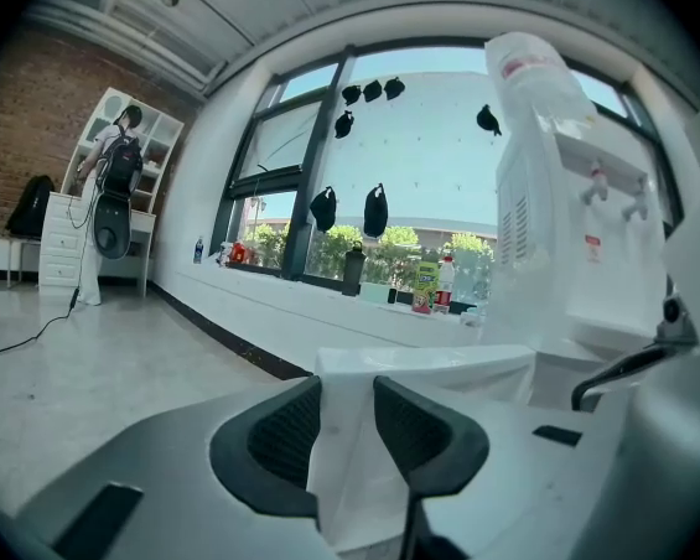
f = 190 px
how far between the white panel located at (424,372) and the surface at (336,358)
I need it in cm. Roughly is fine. 6cm
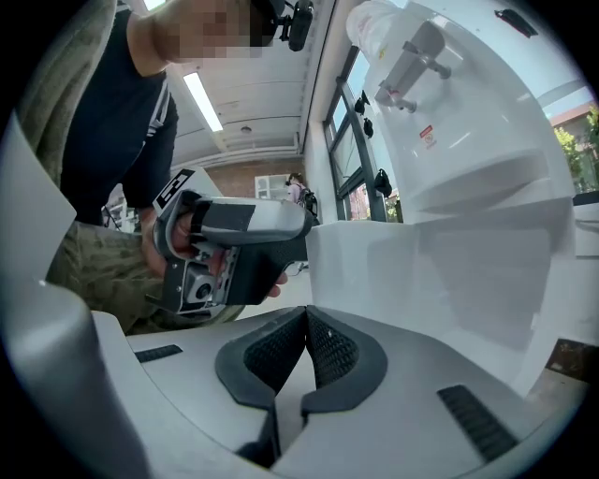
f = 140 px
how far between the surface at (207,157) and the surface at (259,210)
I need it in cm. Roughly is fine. 389cm
